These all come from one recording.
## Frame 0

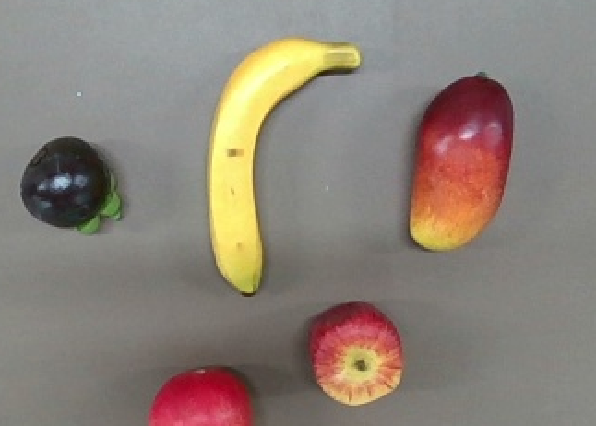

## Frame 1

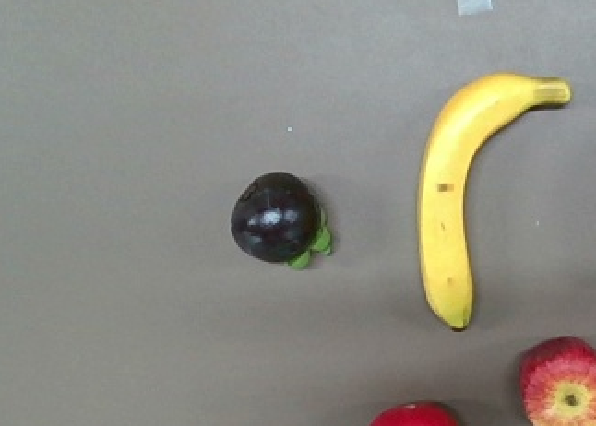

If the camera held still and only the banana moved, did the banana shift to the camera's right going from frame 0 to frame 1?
yes
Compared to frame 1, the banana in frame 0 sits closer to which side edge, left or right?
left
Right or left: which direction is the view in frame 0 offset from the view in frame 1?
right
